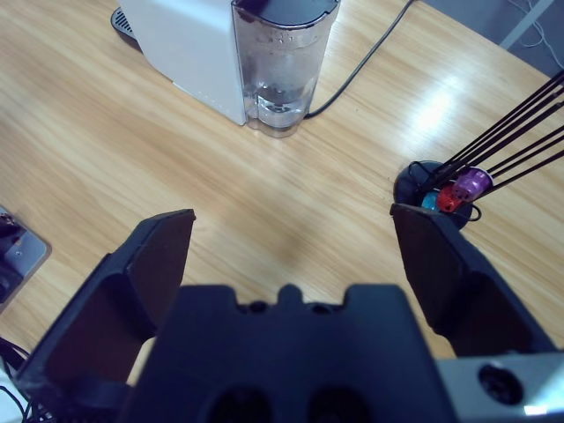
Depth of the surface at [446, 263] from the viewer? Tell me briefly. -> Estimated at 0.080 m.
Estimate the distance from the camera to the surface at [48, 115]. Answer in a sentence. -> Its depth is about 0.361 m.
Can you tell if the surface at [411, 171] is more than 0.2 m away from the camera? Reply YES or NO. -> YES
